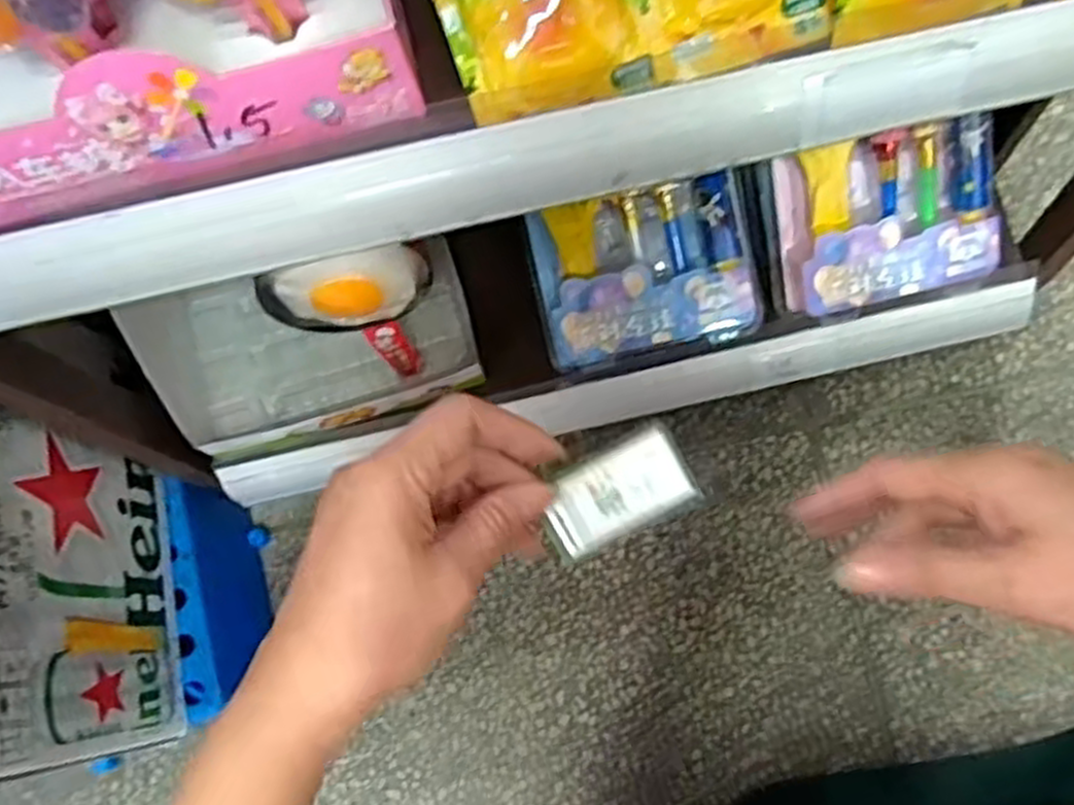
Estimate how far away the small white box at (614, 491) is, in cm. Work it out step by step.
Opposite edges: (547, 532), (684, 460)
Real size ~ 6.5 cm
Apparent size = sqrt((684 - 547)**2 + (532 - 460)**2) = 155 px
Focal length ~ 810 px
Distance = focal length * real size / apparent size = 810 * 6.5 / 155 = 34.0 cm
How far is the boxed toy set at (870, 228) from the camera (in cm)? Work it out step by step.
Opposite edges: (776, 238), (996, 199)
Real size ~ 14.5 cm
Apparent size = sqrt((996 - 776)**2 + (238 - 199)**2) = 223 px
Distance = focal length * real size / apparent size = 810 * 14.5 / 223 = 52.7 cm
